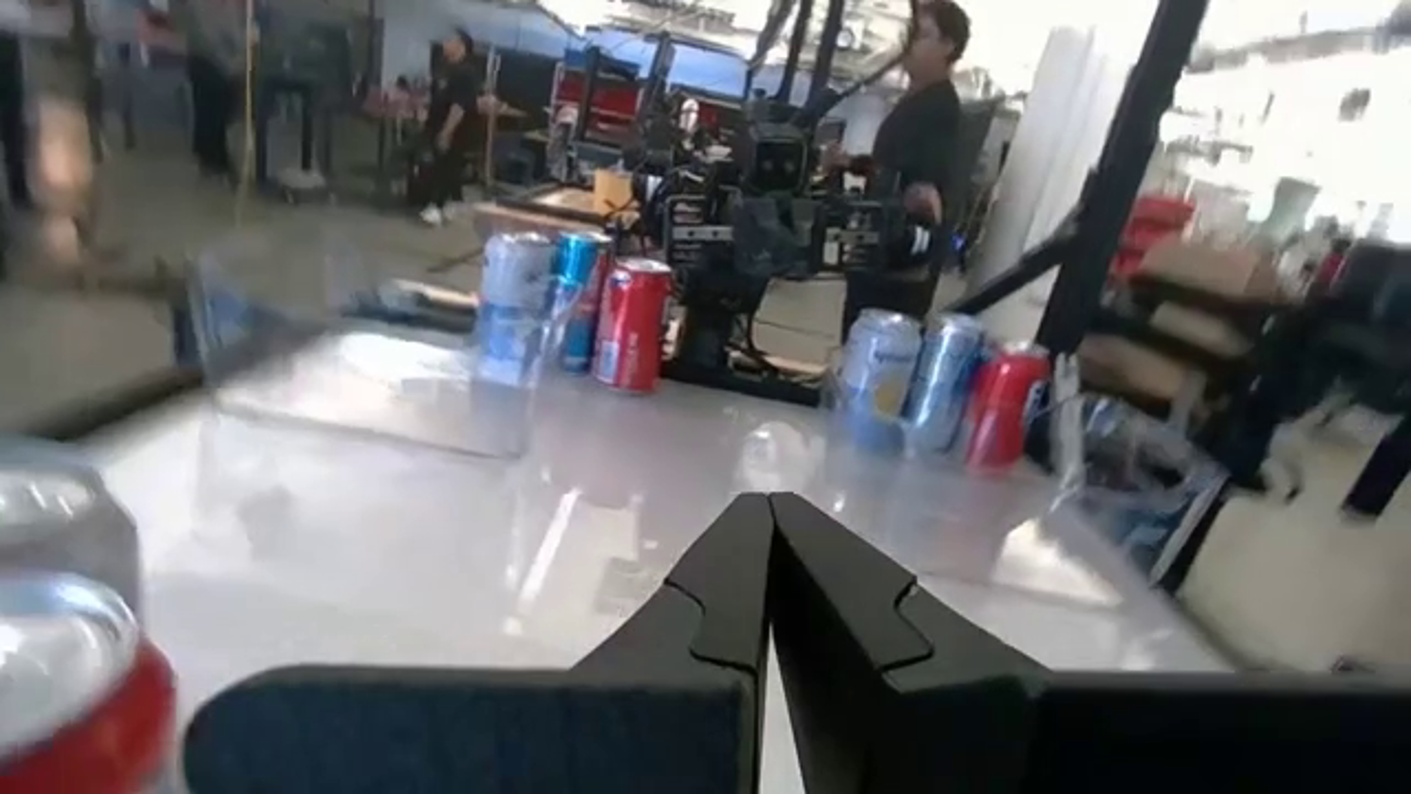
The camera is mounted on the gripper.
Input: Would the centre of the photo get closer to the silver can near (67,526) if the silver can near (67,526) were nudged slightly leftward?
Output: No.
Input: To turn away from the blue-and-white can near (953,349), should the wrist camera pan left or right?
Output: Left.
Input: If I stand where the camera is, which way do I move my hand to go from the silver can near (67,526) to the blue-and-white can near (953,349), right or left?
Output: Right.
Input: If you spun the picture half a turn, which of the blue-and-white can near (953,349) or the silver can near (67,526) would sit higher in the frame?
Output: The silver can.
